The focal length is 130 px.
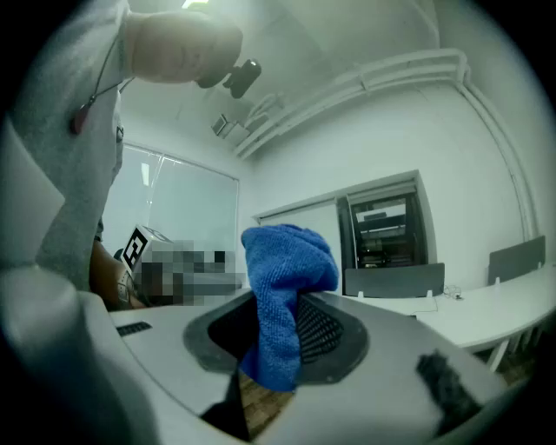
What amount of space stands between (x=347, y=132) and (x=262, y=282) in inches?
70.74

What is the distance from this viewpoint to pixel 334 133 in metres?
1.36

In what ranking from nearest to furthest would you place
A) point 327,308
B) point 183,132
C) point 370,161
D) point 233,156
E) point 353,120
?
point 327,308 < point 370,161 < point 353,120 < point 183,132 < point 233,156

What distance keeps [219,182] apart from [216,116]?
4.159 ft

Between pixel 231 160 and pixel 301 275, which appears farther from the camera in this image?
pixel 231 160

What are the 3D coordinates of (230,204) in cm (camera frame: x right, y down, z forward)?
(-72.0, -26.8, 189.7)

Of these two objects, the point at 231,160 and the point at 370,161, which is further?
the point at 231,160

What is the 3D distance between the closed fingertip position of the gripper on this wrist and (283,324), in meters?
0.04

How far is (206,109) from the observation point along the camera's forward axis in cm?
167.4

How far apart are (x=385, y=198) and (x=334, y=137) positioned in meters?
0.92

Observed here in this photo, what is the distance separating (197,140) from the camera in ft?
5.28

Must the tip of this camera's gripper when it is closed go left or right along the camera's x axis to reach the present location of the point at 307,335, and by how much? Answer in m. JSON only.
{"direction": "right", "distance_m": 0.027}

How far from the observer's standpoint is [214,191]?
173.3 centimetres

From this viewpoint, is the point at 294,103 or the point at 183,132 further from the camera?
the point at 183,132

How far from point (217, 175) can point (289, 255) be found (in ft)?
6.80

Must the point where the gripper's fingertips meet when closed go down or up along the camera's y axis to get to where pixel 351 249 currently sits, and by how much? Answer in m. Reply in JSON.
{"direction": "down", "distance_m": 0.242}

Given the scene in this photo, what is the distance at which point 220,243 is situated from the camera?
169.1 centimetres

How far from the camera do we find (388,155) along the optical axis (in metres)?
0.95

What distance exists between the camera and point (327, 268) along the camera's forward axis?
95mm

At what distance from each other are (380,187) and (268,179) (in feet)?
4.99

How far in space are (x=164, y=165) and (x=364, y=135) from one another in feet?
7.83

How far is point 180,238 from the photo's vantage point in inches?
52.22

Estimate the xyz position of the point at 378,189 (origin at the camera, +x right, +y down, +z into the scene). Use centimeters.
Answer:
(103.1, -34.5, 113.8)

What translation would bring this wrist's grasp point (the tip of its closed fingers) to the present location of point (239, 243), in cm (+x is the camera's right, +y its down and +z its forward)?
(-57.9, 26.8, 179.7)

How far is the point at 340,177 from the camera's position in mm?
1260

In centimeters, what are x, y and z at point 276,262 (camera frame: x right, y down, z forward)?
(-0.1, 2.7, 8.8)

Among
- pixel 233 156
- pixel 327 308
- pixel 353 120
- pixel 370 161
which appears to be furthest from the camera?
pixel 233 156
